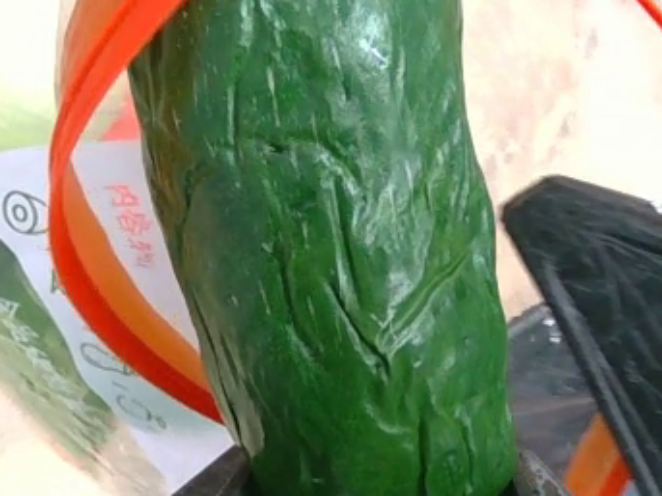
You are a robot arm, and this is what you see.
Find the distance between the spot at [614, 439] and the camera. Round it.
15 cm

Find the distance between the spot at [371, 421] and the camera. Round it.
11 cm

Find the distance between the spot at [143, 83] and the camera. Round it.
11 cm

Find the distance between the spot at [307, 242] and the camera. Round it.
10 cm

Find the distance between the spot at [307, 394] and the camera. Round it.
11 cm

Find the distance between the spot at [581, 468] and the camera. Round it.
16 cm

